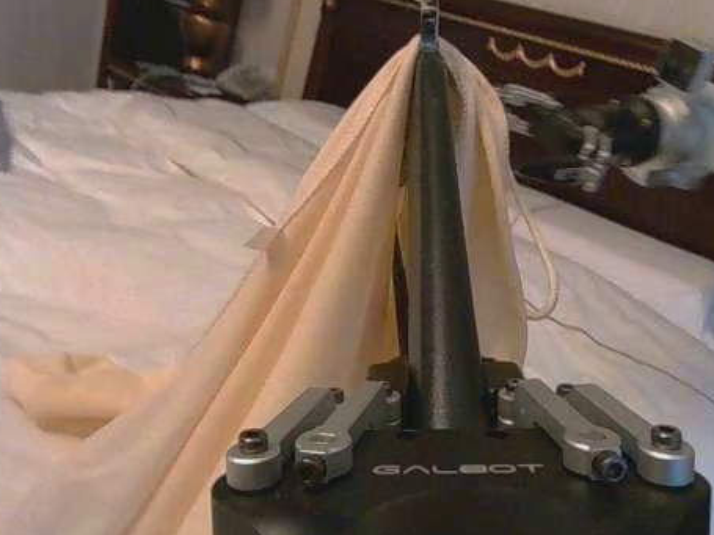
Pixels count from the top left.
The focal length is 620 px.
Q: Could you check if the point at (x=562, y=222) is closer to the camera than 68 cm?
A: no
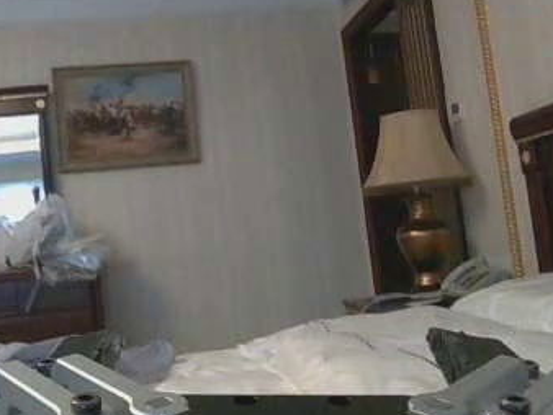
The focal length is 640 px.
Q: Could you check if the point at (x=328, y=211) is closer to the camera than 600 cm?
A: yes
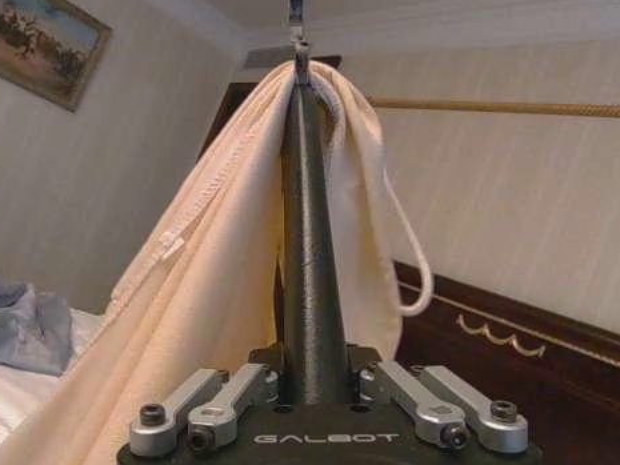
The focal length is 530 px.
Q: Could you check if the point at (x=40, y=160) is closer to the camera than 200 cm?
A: no
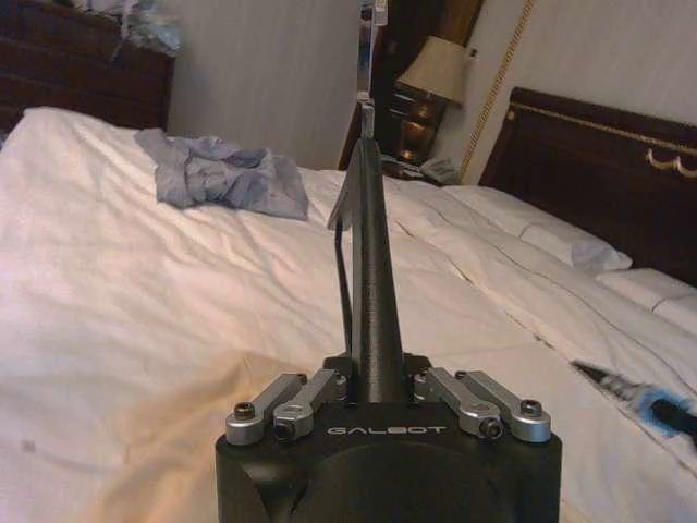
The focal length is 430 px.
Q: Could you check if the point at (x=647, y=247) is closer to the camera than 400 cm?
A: yes
